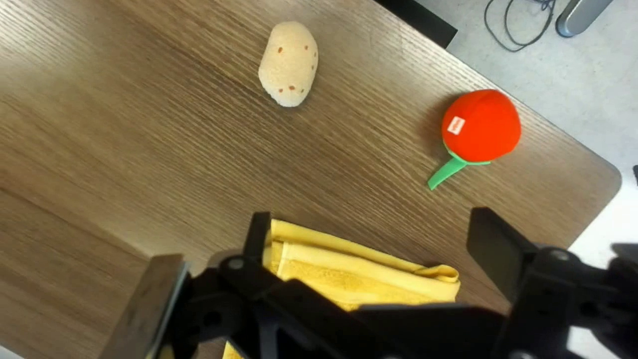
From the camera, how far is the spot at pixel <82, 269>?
34.3 centimeters

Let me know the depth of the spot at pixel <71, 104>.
30.7 centimeters

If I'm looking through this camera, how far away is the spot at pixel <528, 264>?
11.7 centimeters

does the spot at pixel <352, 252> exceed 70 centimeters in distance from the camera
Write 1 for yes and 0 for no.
0

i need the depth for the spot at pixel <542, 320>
8.0 centimeters

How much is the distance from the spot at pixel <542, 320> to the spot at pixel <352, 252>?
24.5 centimeters

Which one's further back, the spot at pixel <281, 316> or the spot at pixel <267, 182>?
The spot at pixel <267, 182>

